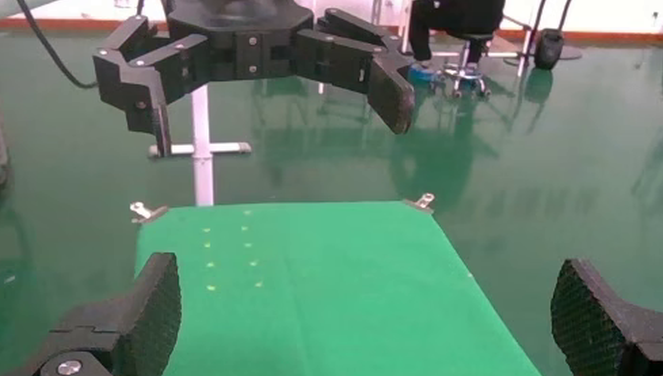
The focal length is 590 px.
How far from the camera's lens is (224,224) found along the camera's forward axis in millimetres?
1273

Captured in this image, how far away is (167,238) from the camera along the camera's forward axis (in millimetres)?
1230

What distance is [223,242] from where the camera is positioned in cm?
120.7

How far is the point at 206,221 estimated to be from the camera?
4.212ft

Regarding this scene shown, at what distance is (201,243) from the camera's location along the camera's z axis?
121.0cm
